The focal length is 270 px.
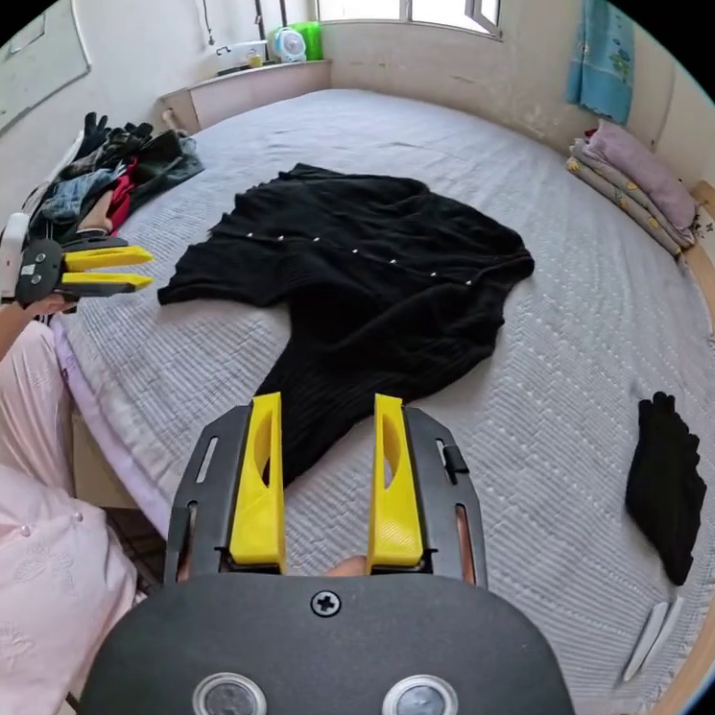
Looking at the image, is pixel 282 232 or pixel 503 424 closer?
pixel 503 424

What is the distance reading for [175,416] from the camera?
0.238 metres

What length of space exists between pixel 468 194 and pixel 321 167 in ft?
1.070

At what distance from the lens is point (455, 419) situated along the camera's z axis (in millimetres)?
253

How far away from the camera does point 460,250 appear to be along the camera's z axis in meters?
0.376

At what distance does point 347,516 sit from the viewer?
0.667 ft

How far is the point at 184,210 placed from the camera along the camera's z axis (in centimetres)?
44.6

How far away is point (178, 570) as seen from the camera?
1.65 inches

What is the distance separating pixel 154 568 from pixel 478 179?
1098 millimetres

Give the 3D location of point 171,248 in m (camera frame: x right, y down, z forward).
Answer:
(-0.316, -0.202, 0.377)

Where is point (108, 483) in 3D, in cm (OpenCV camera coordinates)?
(-79.6, 38.1, 55.2)

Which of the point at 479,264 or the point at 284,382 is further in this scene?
the point at 479,264

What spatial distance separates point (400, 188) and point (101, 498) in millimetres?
1176

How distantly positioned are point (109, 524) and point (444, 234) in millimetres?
792

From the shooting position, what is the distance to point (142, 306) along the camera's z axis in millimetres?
312

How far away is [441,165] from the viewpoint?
580mm

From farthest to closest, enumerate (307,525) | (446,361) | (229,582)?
(446,361)
(307,525)
(229,582)

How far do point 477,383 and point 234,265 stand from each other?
34.0 cm

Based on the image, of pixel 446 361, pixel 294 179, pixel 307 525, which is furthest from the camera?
pixel 294 179

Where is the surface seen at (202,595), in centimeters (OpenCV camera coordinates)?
(-3.1, 4.8, 3.4)

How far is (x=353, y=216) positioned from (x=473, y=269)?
0.200 meters

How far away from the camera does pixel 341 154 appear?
577mm

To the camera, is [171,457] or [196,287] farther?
[196,287]
